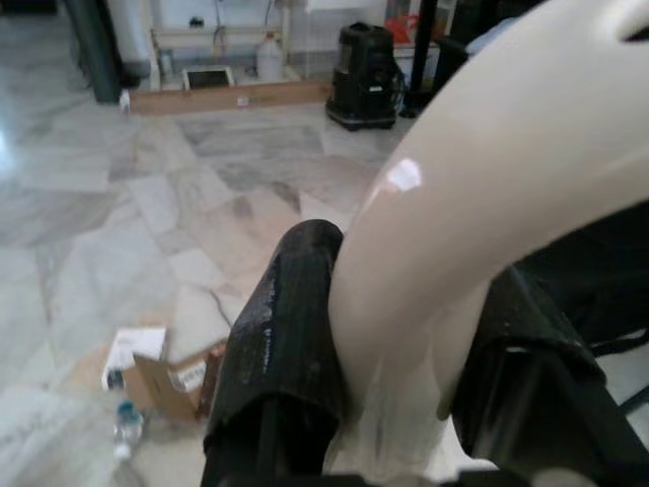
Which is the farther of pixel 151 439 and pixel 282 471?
pixel 151 439

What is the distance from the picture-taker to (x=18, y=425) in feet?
2.637

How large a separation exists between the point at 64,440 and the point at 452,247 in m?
0.974

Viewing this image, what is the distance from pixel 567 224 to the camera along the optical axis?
0.063 metres

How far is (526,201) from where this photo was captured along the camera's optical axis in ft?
0.198

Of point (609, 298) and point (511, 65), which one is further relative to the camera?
point (609, 298)

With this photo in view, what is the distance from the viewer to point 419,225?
7.0 centimetres

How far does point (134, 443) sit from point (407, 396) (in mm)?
877

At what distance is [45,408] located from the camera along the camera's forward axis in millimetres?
831

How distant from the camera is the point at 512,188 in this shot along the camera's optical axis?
2.38 inches

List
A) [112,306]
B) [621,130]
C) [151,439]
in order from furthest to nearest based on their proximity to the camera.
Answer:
[112,306], [151,439], [621,130]

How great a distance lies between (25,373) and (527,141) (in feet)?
3.660

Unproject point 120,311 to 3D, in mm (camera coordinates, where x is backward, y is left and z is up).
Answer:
(-1022, 519, -188)

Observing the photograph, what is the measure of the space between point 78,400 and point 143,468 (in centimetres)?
21.8

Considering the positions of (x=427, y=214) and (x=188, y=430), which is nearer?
(x=427, y=214)

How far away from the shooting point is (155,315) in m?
1.020

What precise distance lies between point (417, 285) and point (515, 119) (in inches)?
1.20

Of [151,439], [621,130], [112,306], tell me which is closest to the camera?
[621,130]

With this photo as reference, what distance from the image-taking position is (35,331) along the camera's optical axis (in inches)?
37.99

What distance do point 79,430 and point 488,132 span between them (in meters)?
0.982

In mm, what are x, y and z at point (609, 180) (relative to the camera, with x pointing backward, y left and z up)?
(-56, -39, 8)

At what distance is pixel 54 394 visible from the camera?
853 millimetres

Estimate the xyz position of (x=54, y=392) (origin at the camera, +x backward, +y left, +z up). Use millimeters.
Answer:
(-856, 575, -326)
